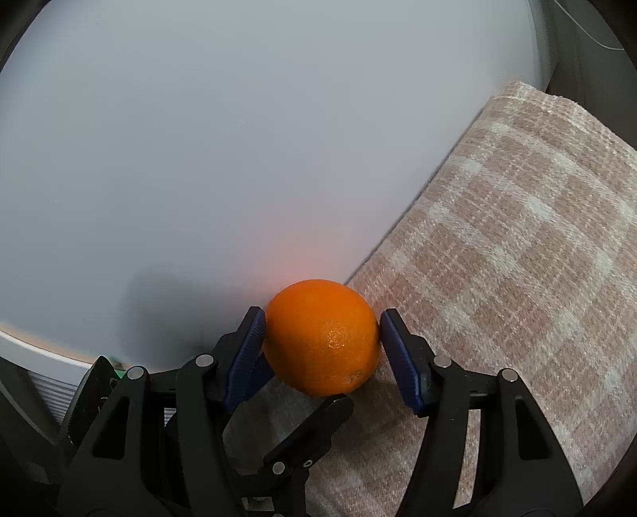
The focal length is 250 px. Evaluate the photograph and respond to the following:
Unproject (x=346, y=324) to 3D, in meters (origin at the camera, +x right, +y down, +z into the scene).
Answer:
(0.012, 0.032, 0.103)

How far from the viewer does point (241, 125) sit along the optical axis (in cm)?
6.9

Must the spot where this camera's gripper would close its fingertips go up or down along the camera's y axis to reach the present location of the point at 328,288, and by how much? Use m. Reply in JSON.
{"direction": "up", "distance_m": 0.020}

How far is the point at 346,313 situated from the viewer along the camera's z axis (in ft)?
0.34

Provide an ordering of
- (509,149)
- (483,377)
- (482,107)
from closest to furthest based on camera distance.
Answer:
(483,377)
(509,149)
(482,107)

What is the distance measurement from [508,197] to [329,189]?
81 millimetres

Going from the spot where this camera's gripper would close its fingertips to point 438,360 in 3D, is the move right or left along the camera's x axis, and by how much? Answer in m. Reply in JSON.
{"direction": "right", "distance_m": 0.040}

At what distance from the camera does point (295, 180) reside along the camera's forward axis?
89 millimetres

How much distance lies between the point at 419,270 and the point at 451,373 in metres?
0.05

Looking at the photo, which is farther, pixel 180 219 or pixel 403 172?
pixel 403 172

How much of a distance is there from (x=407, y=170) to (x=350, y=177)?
0.109 feet

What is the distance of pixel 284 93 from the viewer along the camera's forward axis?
6.7 centimetres

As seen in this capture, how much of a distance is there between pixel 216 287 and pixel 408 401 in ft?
0.29

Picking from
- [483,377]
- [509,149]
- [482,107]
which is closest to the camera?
[483,377]

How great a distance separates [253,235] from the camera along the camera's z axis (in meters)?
0.10

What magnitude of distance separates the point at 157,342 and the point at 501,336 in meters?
0.16

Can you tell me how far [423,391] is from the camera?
62 millimetres

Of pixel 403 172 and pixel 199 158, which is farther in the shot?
pixel 403 172

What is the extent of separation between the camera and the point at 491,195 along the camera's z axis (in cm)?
8.9

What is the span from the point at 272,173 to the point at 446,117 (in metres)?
0.09

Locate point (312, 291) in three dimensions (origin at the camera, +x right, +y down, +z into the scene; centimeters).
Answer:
(-0.3, 1.8, 11.0)

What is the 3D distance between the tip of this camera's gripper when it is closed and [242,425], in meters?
0.11

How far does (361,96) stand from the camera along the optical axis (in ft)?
0.26

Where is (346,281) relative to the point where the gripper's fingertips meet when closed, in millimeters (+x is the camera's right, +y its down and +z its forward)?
(14, -20, 7)

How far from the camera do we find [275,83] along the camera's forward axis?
6.4 cm

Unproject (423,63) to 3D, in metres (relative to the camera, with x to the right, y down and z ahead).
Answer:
(0.046, -0.084, 0.078)
